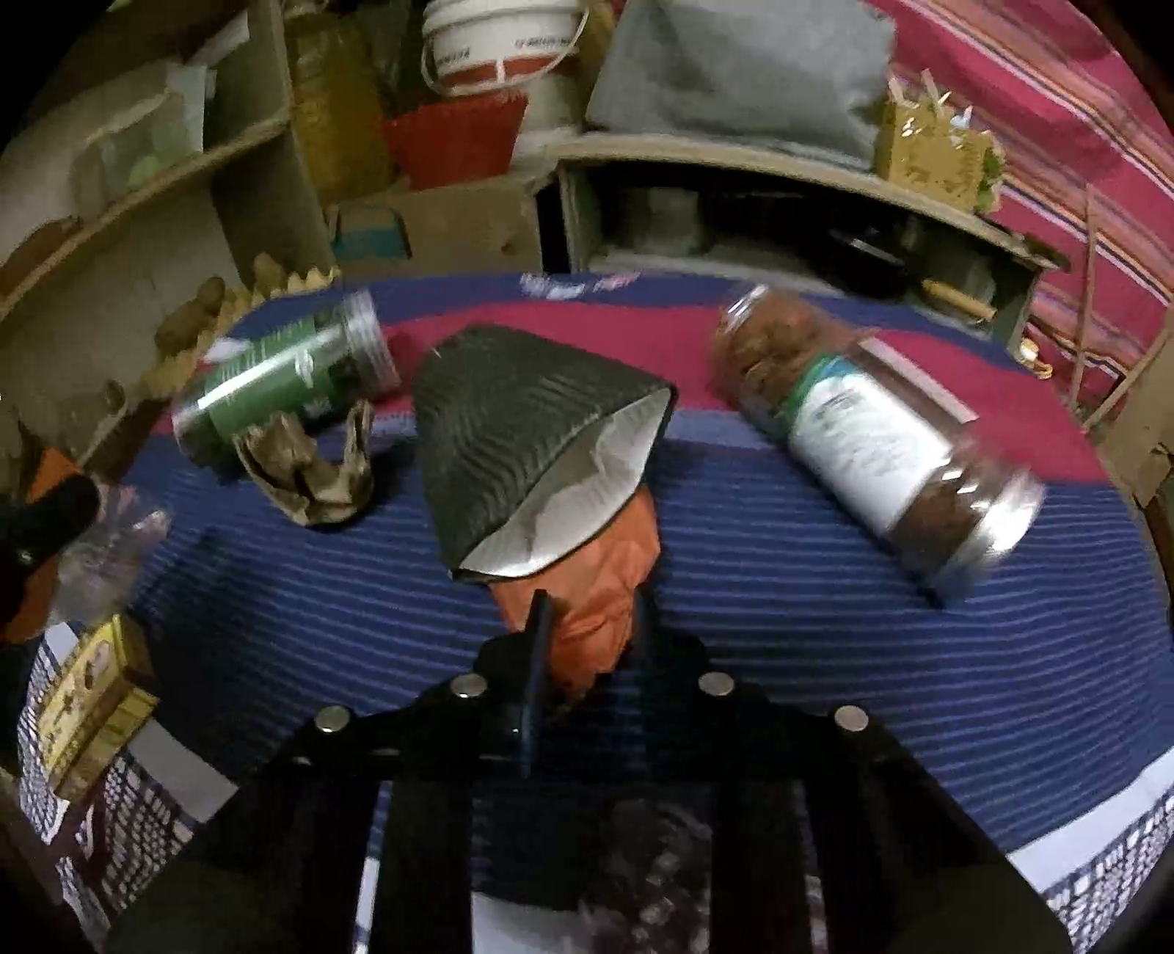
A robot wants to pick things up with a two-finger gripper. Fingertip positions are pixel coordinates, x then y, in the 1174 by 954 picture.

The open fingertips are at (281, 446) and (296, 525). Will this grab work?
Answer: Yes

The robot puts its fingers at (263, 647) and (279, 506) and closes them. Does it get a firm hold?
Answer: No

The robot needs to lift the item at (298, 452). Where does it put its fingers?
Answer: [[245, 497], [405, 444]]

